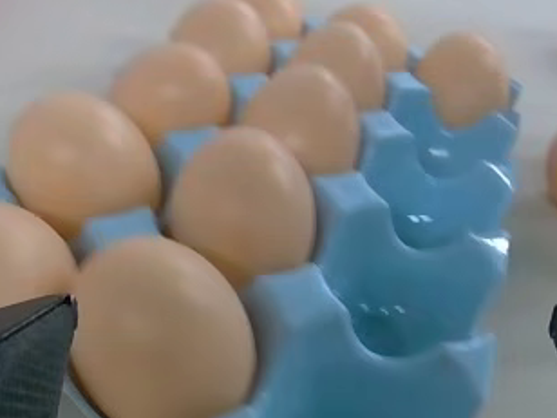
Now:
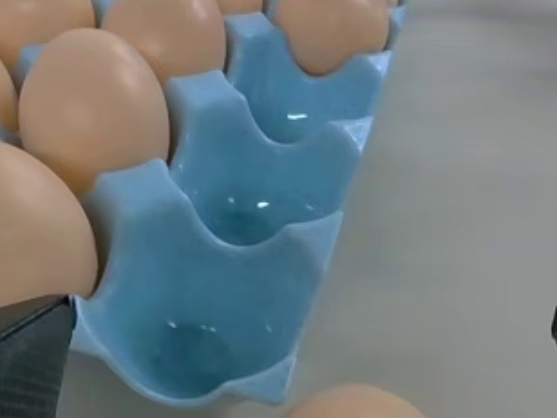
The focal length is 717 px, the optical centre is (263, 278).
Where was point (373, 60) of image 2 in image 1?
[498, 170]
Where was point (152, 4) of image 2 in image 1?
[295, 100]
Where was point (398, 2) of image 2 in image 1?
[510, 105]
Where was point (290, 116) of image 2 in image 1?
[412, 217]
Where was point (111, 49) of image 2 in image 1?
[267, 149]
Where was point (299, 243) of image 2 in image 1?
[457, 365]
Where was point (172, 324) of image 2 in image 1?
out of view
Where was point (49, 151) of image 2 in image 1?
[207, 248]
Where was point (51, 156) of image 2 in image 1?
[209, 254]
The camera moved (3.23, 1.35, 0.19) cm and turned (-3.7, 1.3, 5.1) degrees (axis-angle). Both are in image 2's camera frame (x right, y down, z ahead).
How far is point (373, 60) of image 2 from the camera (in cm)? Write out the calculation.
In image 1: (498, 170)
Lens distortion: small
With the camera's turn undone = (498, 170) rotated by (3.7, -1.3, -5.1) degrees = (470, 103)
Shift in x = 470 - 373 = 97 px
Pixels from centre = 470 - 263 = 207 px
Depth = (focal length * move right - pixels from centre * move ahead) / shift = (717 * 3.23 - 207 * 0.19) / 97 = (2315.91 - 39.33) / 97 = 2276.58 / 97 = 23.5 cm
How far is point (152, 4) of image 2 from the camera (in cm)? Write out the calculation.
In image 1: (295, 100)
Lens distortion: small
With the camera's turn undone = (295, 100) rotated by (3.7, -1.3, -5.1) degrees = (261, 49)
Shift in x = 261 - 152 = 109 px
Pixels from centre = 261 - 263 = -2 px
Depth = (focal length * move right - pixels from centre * move ahead) / shift = (717 * 3.23 - (-2) * 0.19) / 109 = (2315.91 - (-0.38)) / 109 = 2316.29 / 109 = 21.3 cm
